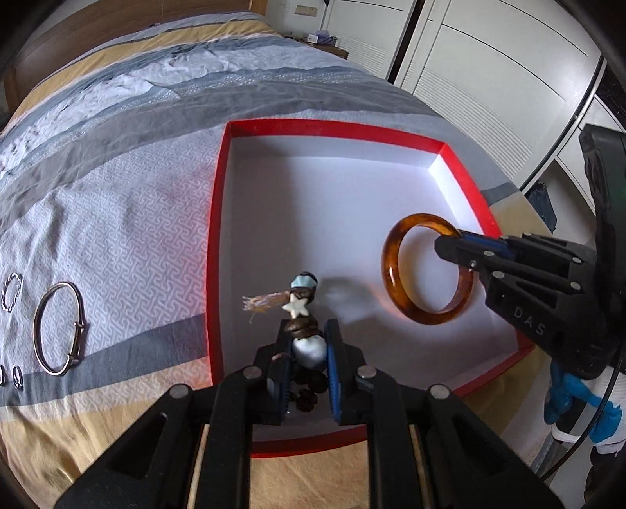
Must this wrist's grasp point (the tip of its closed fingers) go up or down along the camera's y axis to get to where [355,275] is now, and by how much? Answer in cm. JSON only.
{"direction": "up", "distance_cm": 2.7}

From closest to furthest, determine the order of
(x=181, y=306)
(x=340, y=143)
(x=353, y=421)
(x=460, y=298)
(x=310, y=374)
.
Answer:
(x=353, y=421), (x=310, y=374), (x=181, y=306), (x=460, y=298), (x=340, y=143)

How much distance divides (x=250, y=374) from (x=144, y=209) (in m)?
0.149

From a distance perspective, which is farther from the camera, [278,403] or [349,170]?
[349,170]

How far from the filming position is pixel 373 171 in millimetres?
207

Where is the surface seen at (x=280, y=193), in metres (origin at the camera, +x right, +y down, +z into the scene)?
(-0.022, -0.052, 0.173)

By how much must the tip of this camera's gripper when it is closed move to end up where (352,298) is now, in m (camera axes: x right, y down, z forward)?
(0.027, -0.013, 0.015)

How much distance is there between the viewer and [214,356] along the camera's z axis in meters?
0.088

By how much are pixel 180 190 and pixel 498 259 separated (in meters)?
0.221

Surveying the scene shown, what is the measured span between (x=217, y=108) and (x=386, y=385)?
311mm

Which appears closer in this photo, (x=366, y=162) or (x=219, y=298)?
(x=219, y=298)

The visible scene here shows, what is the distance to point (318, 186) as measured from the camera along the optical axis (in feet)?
0.606

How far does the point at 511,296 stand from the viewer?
0.082 m

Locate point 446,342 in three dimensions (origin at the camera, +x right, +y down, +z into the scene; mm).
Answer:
(95, 55, 142)

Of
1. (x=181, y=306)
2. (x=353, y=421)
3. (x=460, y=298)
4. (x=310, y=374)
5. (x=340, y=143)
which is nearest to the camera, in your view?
(x=353, y=421)

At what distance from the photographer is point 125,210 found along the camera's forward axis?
0.143 meters

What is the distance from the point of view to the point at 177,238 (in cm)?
14.1

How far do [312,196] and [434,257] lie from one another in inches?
4.25

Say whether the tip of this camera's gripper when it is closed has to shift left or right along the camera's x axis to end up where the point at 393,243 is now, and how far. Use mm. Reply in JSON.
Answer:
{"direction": "right", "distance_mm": 55}

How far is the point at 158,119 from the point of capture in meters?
0.212

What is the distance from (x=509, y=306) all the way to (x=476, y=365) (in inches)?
3.31

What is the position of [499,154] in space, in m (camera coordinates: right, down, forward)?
(0.831, -0.478, 0.721)

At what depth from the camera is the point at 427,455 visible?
0.153ft

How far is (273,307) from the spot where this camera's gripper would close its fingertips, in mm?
22

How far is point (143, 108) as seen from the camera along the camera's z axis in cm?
23.2

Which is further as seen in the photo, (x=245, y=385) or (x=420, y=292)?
(x=420, y=292)

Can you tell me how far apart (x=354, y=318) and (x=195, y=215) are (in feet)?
0.414
